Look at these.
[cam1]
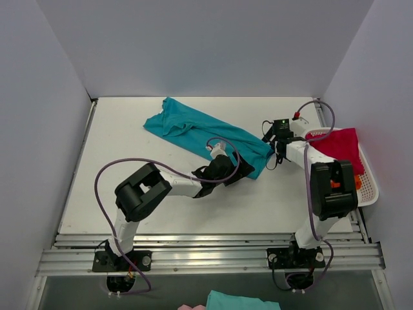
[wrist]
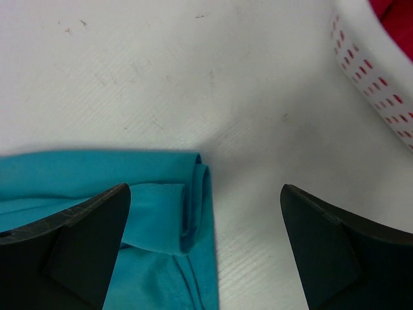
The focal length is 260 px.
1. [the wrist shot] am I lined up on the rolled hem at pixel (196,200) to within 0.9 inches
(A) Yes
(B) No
B
